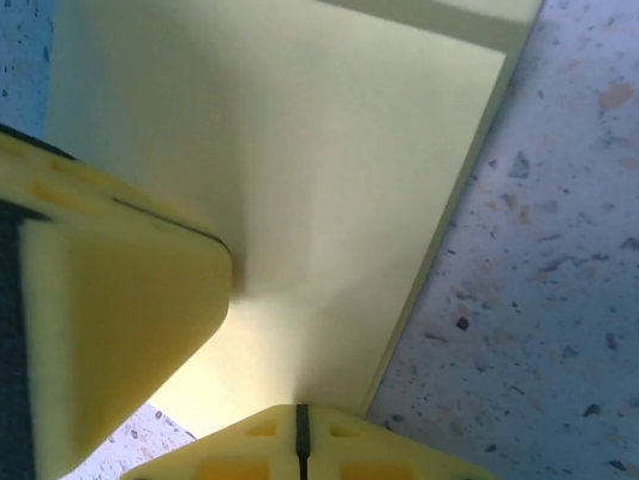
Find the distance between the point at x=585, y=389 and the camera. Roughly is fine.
Roughly 0.07 m.
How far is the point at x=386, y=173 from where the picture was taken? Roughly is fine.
Roughly 0.08 m.
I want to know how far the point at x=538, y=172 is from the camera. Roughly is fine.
Roughly 0.07 m.
